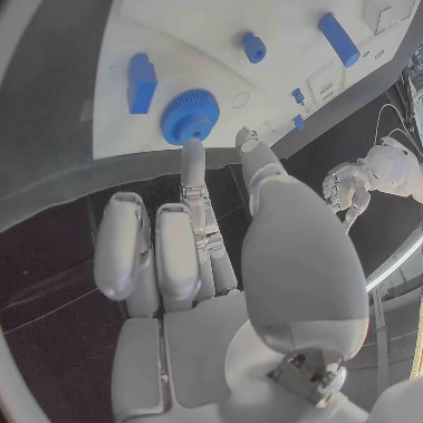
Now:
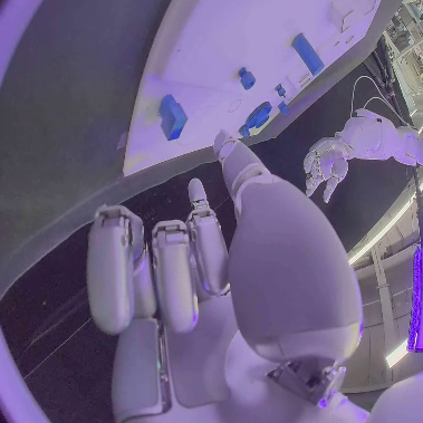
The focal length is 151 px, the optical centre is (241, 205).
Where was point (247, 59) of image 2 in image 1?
[255, 23]
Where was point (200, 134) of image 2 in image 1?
hidden
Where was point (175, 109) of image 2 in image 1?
[144, 69]
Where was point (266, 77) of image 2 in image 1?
[282, 68]
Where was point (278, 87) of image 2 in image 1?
[296, 92]
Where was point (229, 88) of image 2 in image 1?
[230, 61]
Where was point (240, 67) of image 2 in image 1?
[246, 30]
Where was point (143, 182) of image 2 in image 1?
[124, 173]
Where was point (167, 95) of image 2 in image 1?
[140, 53]
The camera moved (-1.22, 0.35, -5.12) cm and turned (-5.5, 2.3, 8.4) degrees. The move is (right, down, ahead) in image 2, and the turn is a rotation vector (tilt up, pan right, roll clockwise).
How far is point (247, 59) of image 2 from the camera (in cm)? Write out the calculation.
Same point in image 1: (255, 23)
Lens distortion: too large to triangulate
Depth ≈ 10.8 cm
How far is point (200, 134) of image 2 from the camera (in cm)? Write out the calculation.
Same point in image 1: hidden, so can't triangulate
Depth ≈ 20.6 cm
